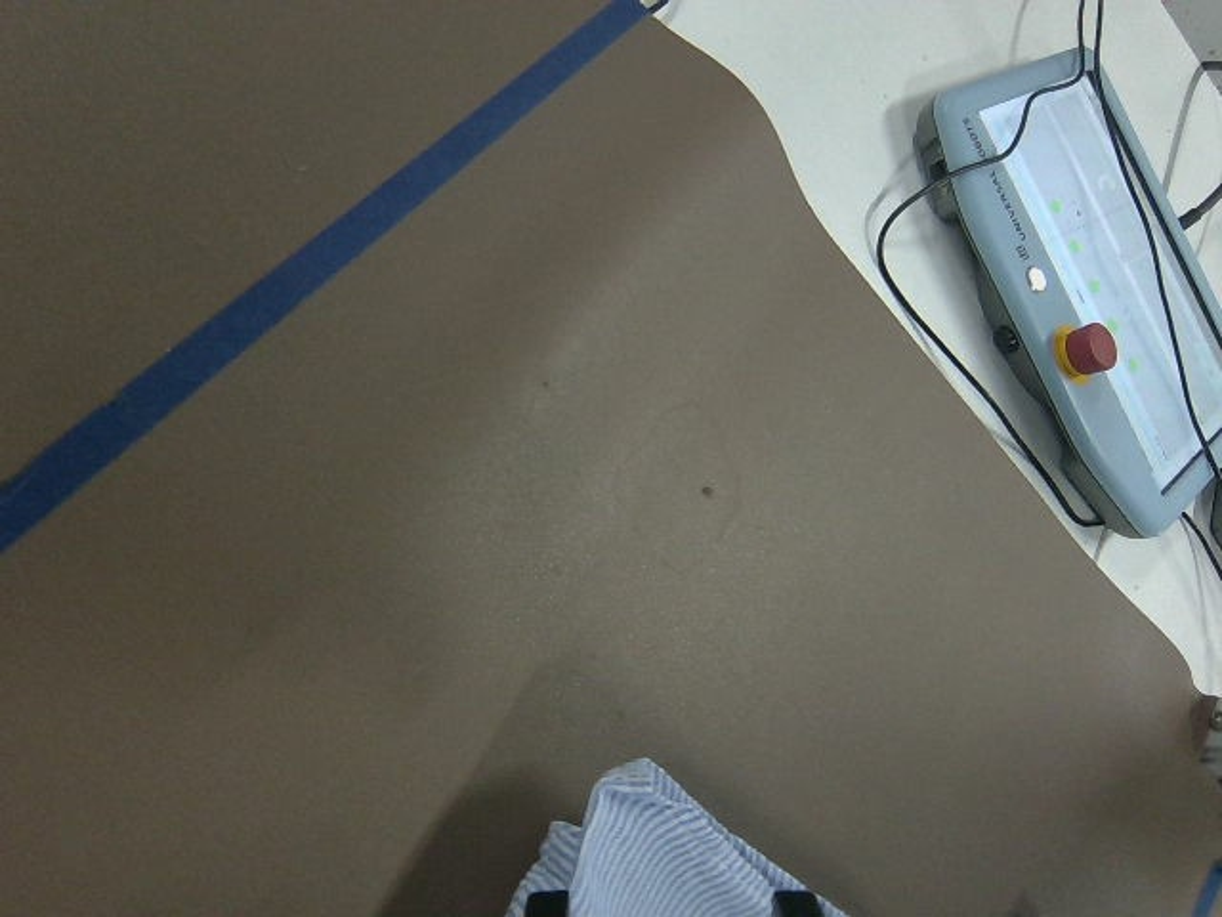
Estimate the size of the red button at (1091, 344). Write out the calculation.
Real size ≈ 2.8 cm
Edges: (1091, 323), (1091, 373)
Size in pixels = 373 − 323 = 50 px
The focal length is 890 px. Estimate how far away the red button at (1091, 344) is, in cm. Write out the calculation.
Depth = focal length × real size ÷ size in pixels = 890 × 2.8 ÷ 50 = 49.8 cm
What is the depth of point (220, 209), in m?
0.209
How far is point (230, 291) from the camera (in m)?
0.206
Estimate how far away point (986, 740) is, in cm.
30.8
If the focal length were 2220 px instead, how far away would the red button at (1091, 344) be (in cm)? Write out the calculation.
Depth = focal length × real size ÷ size in pixels = 2220 × 2.8 ÷ 50 = 124.3 cm
